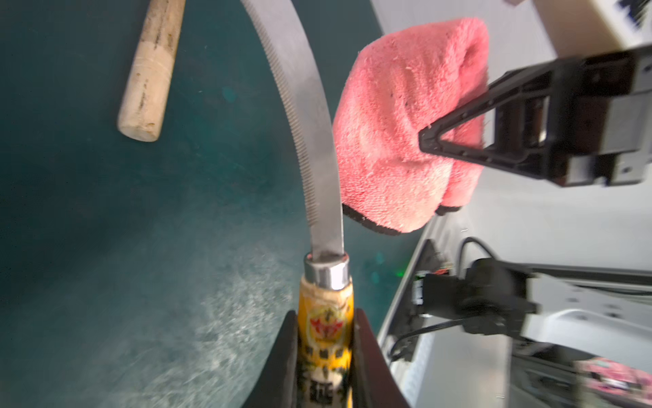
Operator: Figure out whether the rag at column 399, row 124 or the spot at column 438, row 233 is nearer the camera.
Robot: The nearer one is the rag at column 399, row 124.
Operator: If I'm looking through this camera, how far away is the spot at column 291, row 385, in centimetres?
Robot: Estimated at 5 centimetres.
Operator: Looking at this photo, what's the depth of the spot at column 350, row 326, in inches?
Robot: I'd estimate 3 inches.
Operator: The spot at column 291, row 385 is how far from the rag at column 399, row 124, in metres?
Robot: Roughly 0.16 metres in a straight line.
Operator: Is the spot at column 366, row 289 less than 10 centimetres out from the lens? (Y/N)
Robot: N
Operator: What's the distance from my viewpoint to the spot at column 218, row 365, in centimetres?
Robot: It's 18 centimetres away.
